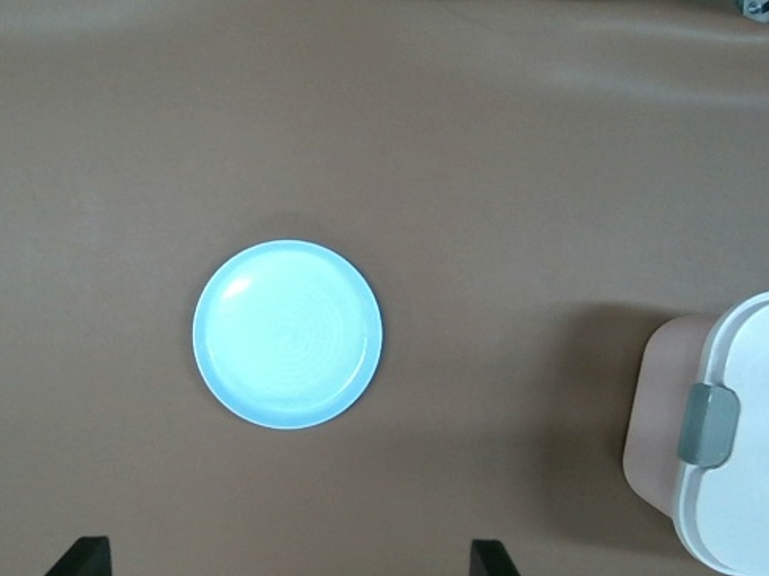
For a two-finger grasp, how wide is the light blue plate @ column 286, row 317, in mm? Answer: That'd be about 185 millimetres.
